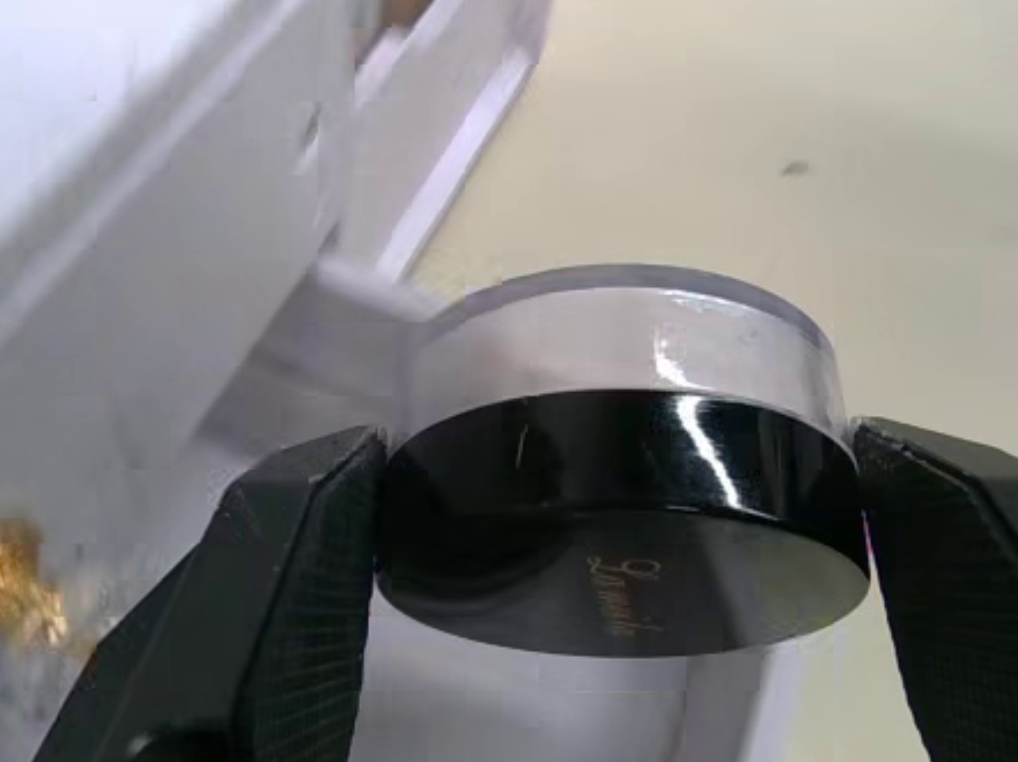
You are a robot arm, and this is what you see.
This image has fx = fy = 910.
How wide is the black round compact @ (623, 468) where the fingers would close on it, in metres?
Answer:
0.047 metres
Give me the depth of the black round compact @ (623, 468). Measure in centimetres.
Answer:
7.9 centimetres
